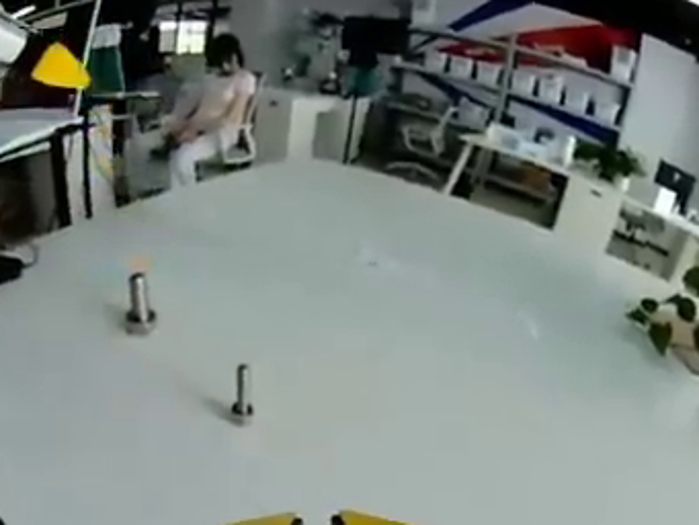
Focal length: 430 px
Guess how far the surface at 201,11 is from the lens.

About 5.68 metres.

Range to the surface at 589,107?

About 4.30 metres.

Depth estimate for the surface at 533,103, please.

About 4.64 metres.

